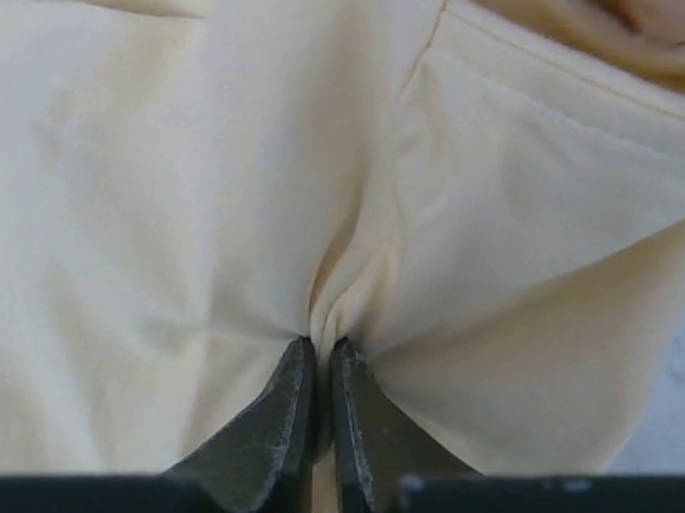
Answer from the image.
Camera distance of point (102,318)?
About 153 millimeters.
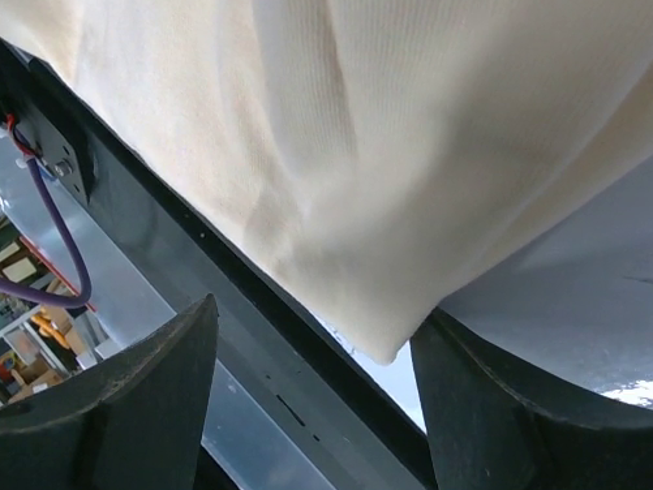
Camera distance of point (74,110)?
About 268 millimeters.
